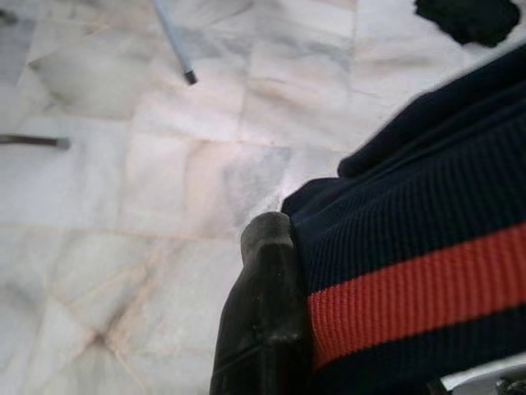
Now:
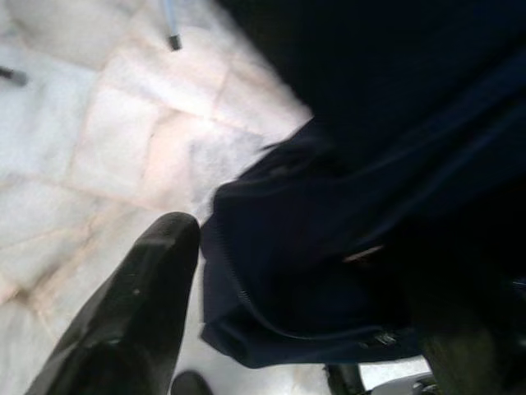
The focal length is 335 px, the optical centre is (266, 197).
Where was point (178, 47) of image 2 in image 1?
[195, 80]
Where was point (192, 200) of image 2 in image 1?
[235, 224]
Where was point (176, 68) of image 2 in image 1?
[196, 101]
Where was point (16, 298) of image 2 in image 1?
[94, 343]
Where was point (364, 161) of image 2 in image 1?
moved
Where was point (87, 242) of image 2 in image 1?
[146, 281]
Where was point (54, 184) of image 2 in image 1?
[108, 233]
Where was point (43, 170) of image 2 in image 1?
[97, 222]
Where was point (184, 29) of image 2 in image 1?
[197, 62]
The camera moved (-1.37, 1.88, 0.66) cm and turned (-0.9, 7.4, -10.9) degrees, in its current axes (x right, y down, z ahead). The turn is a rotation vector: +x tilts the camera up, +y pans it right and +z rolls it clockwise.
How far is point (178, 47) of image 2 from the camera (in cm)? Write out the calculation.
In image 1: (195, 80)
Lens distortion: small
With the camera's turn undone = (195, 80) rotated by (0.9, -7.4, 10.9) degrees = (173, 54)
Parallax in y = 54 − 47 = 7 px, too small to triangulate
Depth by eye ≈ 84.8 cm
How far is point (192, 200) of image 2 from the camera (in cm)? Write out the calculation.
In image 1: (235, 224)
Lens distortion: small
With the camera's turn undone = (235, 224) rotated by (0.9, -7.4, 10.9) degrees = (187, 209)
Parallax in y = 209 − 200 = 9 px, too small to triangulate
Depth by eye ≈ 73.5 cm
